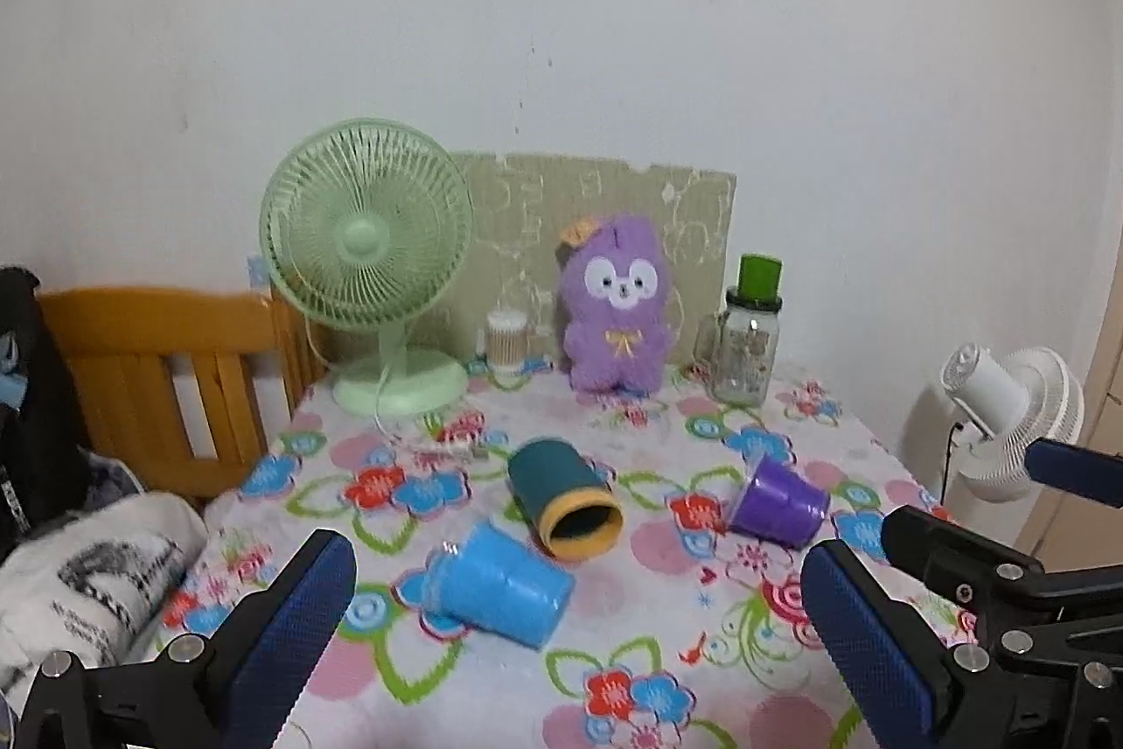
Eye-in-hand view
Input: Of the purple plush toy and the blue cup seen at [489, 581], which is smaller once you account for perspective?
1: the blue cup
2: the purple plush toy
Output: 1
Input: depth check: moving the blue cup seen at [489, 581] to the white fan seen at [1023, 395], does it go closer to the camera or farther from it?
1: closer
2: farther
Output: 2
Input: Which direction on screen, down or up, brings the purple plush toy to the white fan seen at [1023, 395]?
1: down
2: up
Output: 1
